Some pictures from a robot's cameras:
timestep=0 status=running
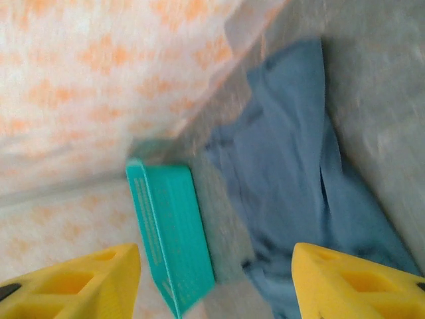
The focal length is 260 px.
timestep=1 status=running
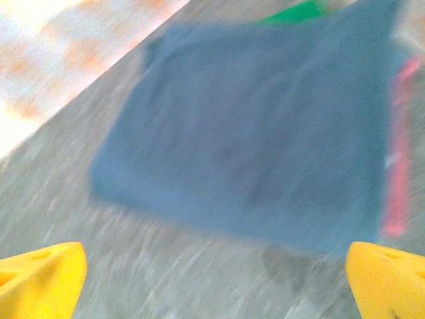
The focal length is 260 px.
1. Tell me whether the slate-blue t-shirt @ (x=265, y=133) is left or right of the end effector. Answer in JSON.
{"answer": "right"}
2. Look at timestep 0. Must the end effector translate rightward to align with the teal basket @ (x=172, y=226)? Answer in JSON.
{"answer": false}
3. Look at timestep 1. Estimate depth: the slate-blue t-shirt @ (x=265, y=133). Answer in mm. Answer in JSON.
{"answer_mm": 205}
